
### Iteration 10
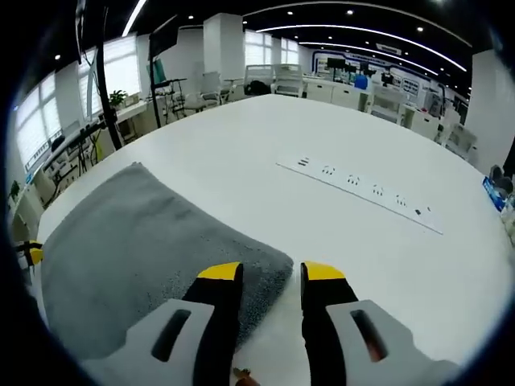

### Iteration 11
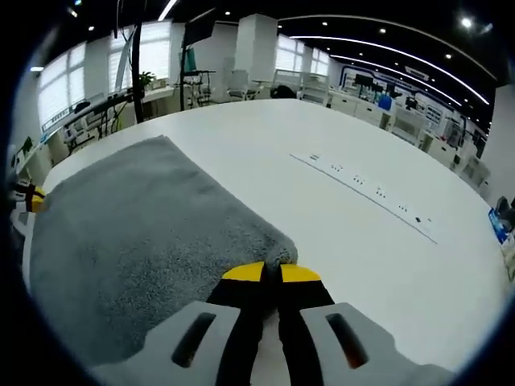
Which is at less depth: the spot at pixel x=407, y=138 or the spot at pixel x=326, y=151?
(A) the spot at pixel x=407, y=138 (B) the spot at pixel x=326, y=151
B
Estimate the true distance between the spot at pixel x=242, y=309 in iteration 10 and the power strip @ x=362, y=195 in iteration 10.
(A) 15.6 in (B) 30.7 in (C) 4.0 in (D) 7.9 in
D
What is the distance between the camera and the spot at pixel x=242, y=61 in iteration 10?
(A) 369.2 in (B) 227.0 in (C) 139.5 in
C
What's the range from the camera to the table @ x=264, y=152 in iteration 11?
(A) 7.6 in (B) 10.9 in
B
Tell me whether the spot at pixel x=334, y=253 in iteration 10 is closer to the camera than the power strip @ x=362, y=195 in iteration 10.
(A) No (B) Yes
B
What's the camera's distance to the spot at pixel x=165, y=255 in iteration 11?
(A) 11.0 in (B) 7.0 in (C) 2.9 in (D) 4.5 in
D
